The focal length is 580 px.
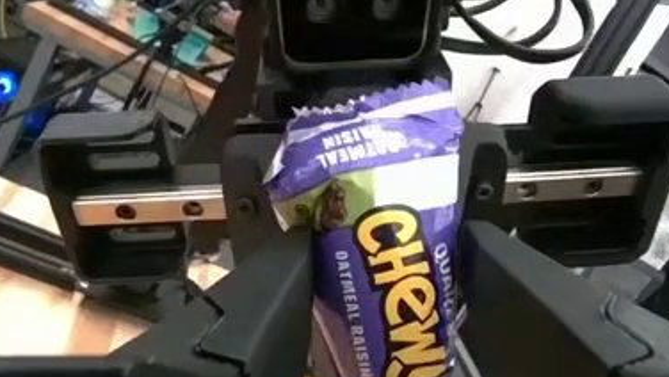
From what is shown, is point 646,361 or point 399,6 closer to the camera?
point 646,361

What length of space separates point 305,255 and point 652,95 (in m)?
0.135

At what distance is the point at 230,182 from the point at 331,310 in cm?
7.8

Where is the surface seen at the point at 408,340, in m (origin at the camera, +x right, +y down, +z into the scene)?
(0.013, 0.026, 0.101)

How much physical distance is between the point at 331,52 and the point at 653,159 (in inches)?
4.23

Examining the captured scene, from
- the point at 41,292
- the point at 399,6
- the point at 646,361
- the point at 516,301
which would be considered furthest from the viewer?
the point at 41,292

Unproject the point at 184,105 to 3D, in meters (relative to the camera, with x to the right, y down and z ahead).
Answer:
(-0.527, -0.292, 2.014)

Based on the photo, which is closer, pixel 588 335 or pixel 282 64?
pixel 588 335

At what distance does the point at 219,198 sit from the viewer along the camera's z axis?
17.8cm

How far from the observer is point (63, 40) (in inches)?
76.22

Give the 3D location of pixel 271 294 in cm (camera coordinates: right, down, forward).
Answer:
(-0.8, 1.4, 7.6)

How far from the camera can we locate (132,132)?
0.165 metres

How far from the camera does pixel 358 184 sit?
95 millimetres

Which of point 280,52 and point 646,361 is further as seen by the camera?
point 280,52

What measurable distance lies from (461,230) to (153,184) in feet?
0.361

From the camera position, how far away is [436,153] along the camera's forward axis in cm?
9.8

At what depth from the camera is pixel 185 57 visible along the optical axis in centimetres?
225.9

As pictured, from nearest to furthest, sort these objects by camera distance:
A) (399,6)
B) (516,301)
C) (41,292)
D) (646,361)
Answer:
(646,361) < (516,301) < (399,6) < (41,292)

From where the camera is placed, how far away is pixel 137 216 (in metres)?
0.178

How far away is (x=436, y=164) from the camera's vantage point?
0.320 ft

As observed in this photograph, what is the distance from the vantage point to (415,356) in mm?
103

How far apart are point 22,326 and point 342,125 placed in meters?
0.601
